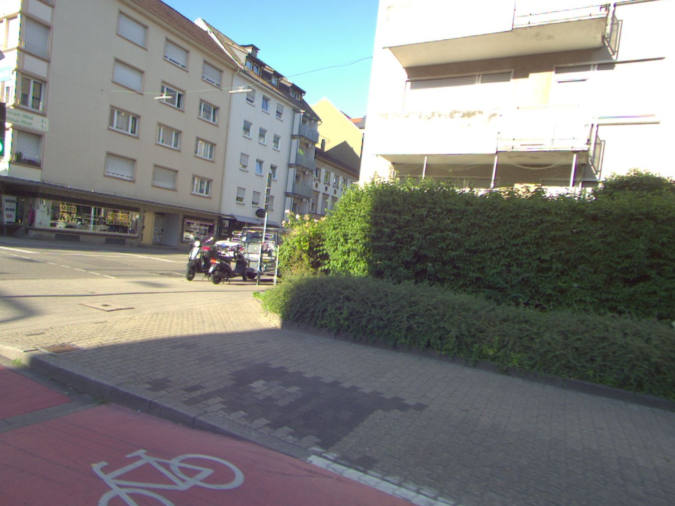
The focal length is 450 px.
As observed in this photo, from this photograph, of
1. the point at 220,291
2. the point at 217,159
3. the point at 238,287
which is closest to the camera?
the point at 220,291

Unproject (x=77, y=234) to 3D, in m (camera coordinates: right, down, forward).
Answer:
(-15.36, -1.09, 25.57)

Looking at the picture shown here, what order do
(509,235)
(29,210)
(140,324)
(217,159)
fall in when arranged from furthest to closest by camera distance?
(217,159) > (29,210) > (509,235) > (140,324)

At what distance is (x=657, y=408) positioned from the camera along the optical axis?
507 cm

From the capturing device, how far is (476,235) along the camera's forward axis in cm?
847

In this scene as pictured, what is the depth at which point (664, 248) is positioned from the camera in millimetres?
8099

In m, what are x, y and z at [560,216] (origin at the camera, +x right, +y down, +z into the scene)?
(3.71, -0.58, 7.89)

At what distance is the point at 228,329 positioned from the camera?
6836 mm

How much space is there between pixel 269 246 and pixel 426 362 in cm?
892

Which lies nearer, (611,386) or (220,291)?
(611,386)

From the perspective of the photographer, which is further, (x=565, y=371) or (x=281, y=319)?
(x=281, y=319)

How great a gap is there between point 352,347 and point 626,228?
4729 mm

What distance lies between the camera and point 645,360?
5416 millimetres

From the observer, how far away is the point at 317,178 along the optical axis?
50857 millimetres

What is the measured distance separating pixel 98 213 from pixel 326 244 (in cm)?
2702

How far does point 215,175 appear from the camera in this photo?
3569 centimetres

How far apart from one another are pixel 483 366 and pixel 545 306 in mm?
2694

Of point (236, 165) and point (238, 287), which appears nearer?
point (238, 287)

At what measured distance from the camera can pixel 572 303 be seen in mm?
7916

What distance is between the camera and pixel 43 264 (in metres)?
12.7

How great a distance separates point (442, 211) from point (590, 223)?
93.2 inches

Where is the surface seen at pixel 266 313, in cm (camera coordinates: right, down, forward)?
(-135, 110, 833)

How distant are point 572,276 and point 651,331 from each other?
2.05 meters
